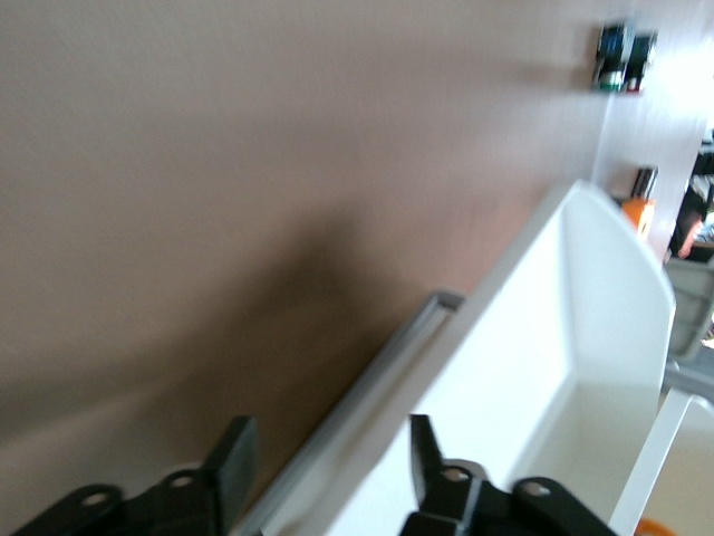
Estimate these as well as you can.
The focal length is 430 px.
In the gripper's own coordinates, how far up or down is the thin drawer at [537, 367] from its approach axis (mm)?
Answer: 26 down
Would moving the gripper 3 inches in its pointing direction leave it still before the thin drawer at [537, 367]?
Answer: yes
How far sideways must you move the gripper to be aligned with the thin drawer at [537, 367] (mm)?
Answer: 146 right
